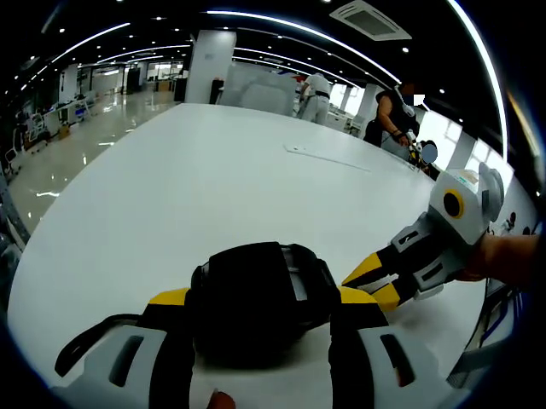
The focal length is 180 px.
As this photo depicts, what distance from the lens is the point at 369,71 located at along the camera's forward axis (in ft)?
11.863

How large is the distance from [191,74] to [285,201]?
481.8 centimetres

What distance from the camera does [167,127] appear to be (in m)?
0.449

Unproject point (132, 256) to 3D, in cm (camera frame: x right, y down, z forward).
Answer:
(-14.0, 5.1, 14.1)

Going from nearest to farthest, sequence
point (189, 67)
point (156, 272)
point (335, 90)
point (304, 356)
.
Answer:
1. point (304, 356)
2. point (156, 272)
3. point (189, 67)
4. point (335, 90)

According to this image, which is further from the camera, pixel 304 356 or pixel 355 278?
pixel 355 278

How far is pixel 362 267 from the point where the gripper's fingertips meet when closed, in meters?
0.103

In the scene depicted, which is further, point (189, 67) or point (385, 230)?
point (189, 67)

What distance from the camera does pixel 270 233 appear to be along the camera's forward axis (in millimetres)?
218

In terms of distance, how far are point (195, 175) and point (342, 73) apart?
23.911 feet

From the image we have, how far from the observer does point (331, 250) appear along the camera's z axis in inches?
8.64

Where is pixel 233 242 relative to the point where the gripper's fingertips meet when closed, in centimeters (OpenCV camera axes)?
(-4.4, -2.0, 7.9)

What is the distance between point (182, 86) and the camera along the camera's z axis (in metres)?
3.852

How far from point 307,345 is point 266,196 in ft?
0.693

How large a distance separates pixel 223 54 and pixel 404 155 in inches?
176.19

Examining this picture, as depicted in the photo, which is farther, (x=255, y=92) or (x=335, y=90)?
(x=335, y=90)

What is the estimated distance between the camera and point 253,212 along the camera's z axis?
241 millimetres

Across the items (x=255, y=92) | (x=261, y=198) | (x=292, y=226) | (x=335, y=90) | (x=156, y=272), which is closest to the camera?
(x=156, y=272)

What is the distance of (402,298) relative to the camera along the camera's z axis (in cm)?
11.7

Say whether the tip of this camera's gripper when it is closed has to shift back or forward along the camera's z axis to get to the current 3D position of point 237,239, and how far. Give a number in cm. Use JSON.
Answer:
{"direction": "forward", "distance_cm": 8.4}

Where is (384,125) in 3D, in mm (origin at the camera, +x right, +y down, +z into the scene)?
(913, -649, 1122)

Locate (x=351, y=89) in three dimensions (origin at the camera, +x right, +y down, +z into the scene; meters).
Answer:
(3.018, -4.312, 5.114)

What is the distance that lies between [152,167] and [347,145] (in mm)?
798

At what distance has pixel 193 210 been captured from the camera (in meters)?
0.217

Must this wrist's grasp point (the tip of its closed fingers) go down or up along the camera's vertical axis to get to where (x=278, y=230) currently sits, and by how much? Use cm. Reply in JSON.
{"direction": "up", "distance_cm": 2.9}

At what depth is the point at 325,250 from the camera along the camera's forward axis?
216 mm

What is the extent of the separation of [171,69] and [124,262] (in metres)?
6.030
